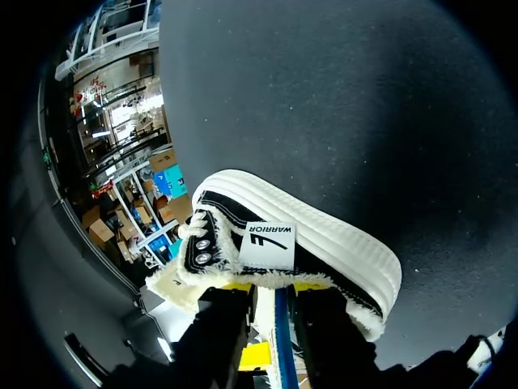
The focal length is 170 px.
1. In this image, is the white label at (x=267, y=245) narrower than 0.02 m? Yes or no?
no
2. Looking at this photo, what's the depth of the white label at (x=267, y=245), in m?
0.106 m.
